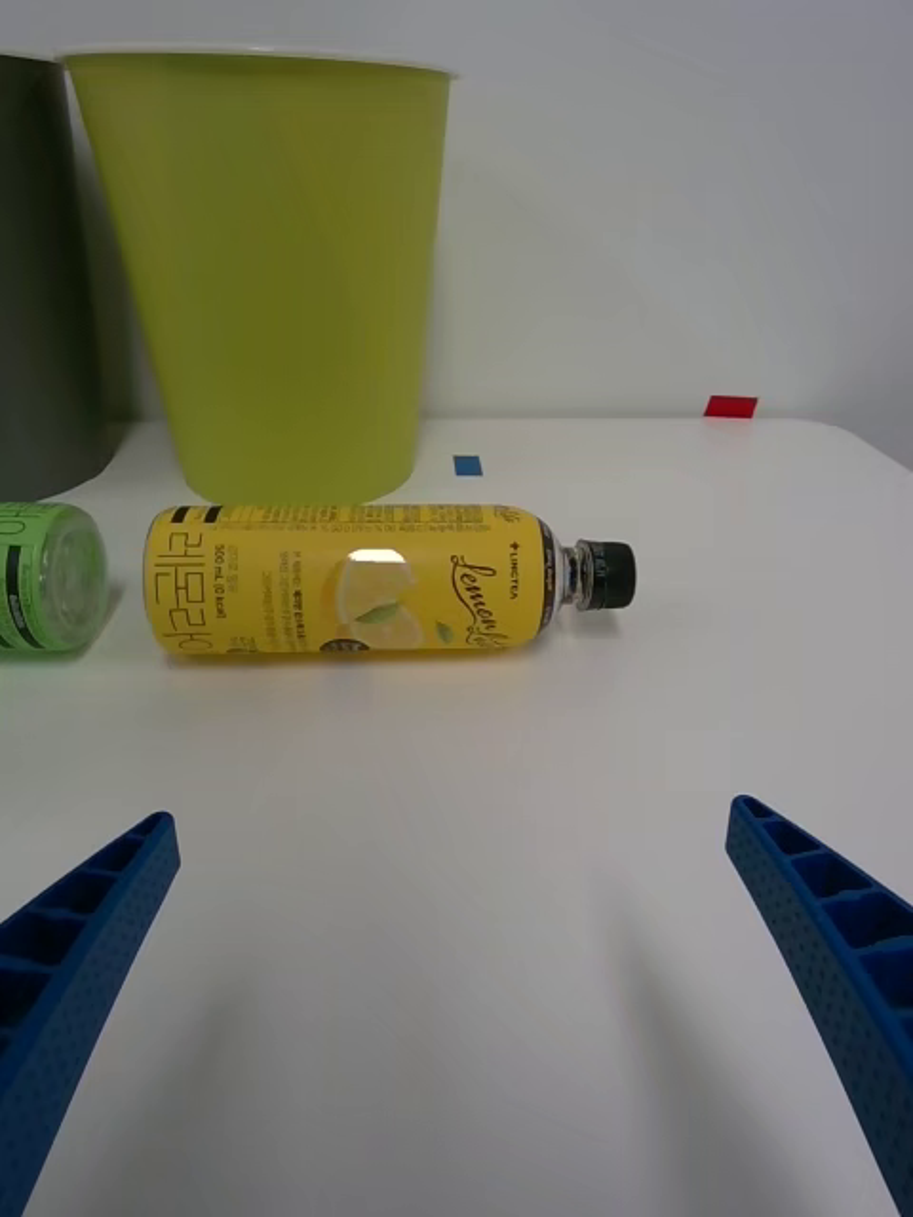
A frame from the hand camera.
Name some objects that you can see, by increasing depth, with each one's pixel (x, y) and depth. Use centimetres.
yellow bottle: [387, 577], 30.0 cm
green bottle: [54, 586], 30.5 cm
yellow-green bin: [274, 215], 35.7 cm
dark gray bin: [52, 419], 44.9 cm

